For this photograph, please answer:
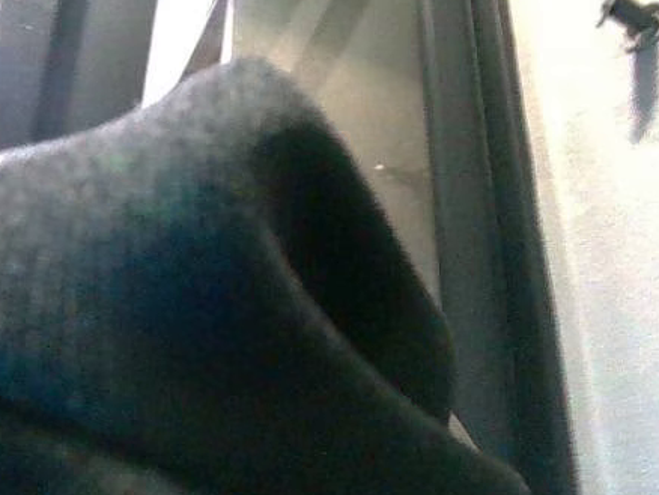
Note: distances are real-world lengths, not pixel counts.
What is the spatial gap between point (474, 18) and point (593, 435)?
55.5 centimetres

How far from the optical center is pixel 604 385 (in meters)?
0.623

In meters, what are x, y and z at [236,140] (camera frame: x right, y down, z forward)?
(-0.012, -0.013, 0.075)

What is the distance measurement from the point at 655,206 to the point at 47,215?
2.114 feet

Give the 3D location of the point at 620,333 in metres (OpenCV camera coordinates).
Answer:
(0.285, 0.085, 0.622)

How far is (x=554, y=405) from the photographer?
66.1 cm

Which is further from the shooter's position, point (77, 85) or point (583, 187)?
point (583, 187)

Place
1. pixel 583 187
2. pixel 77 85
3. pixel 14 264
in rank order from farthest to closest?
pixel 583 187 > pixel 77 85 > pixel 14 264

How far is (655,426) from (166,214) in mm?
598

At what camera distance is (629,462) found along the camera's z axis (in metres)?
0.571

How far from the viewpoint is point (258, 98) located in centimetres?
7.5

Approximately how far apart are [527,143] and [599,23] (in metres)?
0.152

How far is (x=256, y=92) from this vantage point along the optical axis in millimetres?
75

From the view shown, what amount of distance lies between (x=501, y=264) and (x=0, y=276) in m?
0.715

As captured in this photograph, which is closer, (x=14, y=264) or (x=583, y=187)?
(x=14, y=264)

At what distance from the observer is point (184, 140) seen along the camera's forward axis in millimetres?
79

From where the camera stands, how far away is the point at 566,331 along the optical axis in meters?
0.684

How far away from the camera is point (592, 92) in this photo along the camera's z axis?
71.7 centimetres

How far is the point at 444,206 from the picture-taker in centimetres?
73.2

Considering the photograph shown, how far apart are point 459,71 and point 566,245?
0.269 m

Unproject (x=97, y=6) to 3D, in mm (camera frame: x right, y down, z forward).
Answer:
(-225, -233, 579)

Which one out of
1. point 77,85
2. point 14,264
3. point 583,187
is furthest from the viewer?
point 583,187

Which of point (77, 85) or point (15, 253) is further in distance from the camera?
point (77, 85)
